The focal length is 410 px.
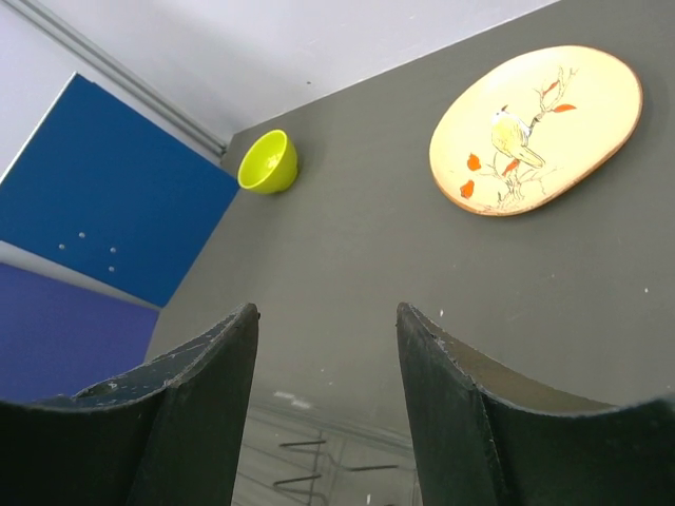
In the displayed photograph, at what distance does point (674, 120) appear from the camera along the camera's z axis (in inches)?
13.84

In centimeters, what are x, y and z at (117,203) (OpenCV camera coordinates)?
(-37.3, -8.9, 69.7)

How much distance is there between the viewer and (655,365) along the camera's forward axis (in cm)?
28.8

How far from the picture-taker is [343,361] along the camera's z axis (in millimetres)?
465

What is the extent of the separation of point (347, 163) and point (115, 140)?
386 mm

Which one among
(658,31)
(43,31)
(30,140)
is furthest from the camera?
(43,31)

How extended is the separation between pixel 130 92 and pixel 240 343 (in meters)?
0.895

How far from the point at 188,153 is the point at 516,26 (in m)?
0.550

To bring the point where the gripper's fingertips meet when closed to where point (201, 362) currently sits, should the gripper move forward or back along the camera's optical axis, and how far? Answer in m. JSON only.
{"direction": "back", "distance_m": 0.059}

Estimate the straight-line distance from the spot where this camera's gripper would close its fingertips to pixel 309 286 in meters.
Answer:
0.406

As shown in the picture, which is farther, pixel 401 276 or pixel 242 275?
pixel 242 275

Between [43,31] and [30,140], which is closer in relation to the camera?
[30,140]

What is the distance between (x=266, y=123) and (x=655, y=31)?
25.52 inches

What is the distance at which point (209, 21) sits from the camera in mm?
660

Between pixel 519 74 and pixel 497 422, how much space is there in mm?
490

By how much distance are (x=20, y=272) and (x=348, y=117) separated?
592 millimetres

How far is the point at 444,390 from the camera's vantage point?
87mm

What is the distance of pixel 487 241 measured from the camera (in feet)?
1.360

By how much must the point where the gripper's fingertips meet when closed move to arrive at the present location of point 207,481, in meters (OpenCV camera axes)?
(-0.025, 0.029, -0.060)

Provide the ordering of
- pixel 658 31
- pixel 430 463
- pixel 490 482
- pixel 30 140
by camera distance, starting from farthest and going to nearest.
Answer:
pixel 30 140 → pixel 658 31 → pixel 430 463 → pixel 490 482

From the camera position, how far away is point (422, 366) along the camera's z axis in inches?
4.24

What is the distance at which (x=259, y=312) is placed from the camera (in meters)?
0.596

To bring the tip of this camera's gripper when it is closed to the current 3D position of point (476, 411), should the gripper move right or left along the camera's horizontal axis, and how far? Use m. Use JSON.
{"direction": "right", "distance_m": 0.027}

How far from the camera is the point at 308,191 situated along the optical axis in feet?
2.133

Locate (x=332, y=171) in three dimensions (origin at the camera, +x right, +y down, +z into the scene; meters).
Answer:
(-0.007, -0.130, 0.632)

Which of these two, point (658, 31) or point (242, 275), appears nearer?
point (658, 31)

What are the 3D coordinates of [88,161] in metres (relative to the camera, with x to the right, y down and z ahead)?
(-0.401, -0.152, 0.658)
